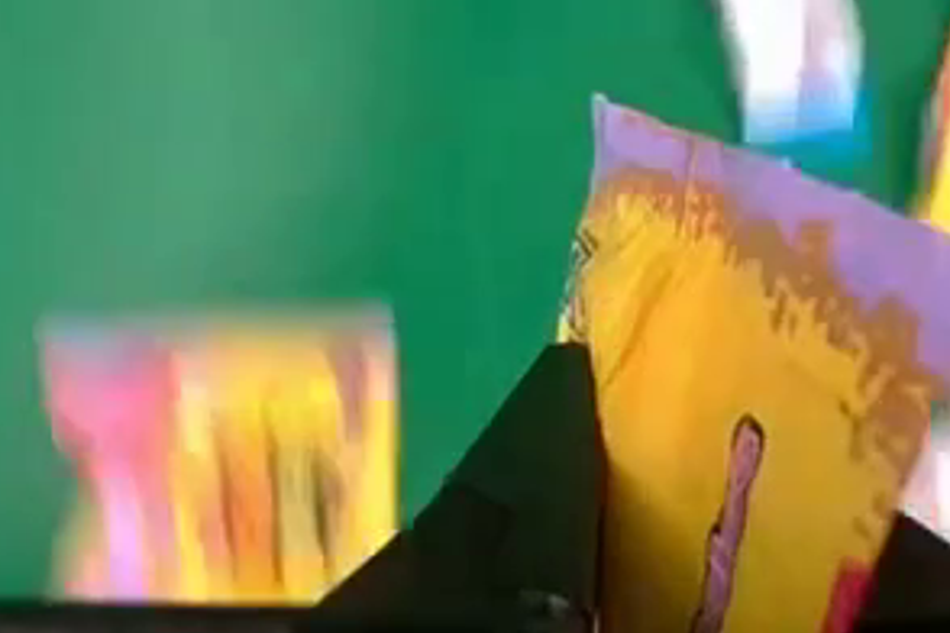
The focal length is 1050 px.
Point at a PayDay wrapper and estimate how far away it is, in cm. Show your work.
Position in the image: (224, 418)
Edge pixels: (79, 467), (395, 456)
Apparent size = sqrt((395 - 79)^2 + (467 - 456)^2) = 316 px
Real size ≈ 7.4 cm
Distance from the camera = focal length * real size / apparent size = 1050 * 7.4 / 316 = 24.6 cm
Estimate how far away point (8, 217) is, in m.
0.24
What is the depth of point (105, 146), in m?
0.25
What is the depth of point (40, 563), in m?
0.24
